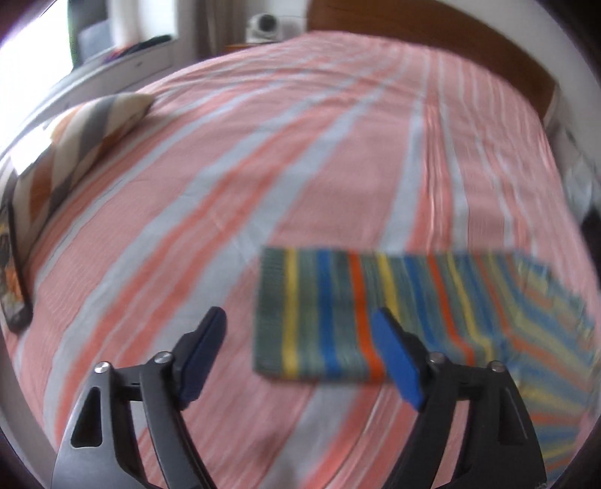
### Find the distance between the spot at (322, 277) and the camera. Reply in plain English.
Maybe 6.8 inches.

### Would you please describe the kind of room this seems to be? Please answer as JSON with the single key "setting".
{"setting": "bedroom"}

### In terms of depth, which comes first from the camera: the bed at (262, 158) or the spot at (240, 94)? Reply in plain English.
the bed at (262, 158)

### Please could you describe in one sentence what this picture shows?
A two-fingered gripper is held above a bed with a pink, red and grey striped cover, on which a multicoloured striped cloth is lying.

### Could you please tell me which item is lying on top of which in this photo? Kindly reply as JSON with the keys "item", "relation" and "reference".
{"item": "multicoloured striped cloth", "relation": "on", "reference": "bed"}

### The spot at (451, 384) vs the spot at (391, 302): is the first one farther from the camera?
no

